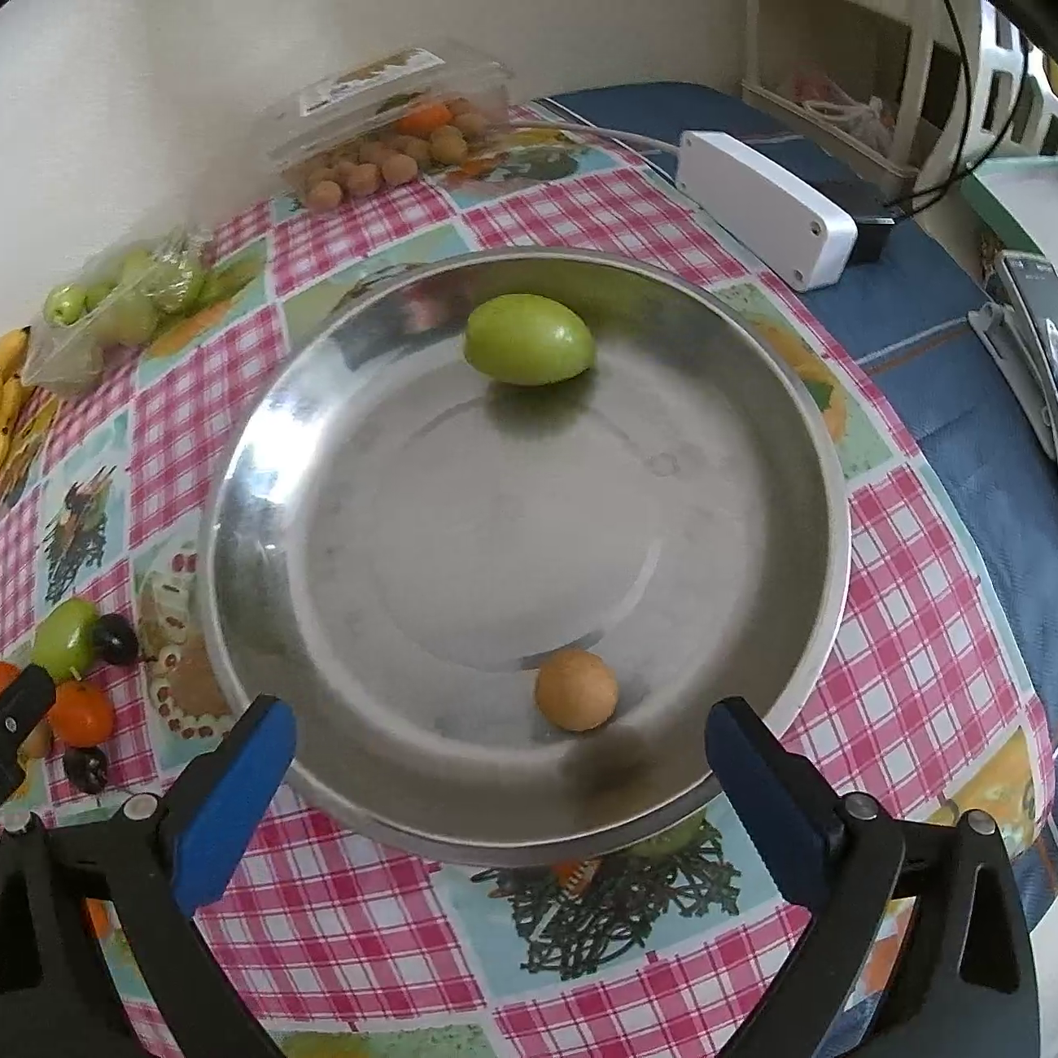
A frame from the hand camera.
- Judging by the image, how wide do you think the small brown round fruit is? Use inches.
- 1.0 inches
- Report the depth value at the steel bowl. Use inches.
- 5.5 inches
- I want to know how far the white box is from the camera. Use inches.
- 7.3 inches
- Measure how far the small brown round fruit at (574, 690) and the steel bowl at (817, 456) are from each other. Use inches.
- 4.4 inches
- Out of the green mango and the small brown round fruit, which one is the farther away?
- The green mango
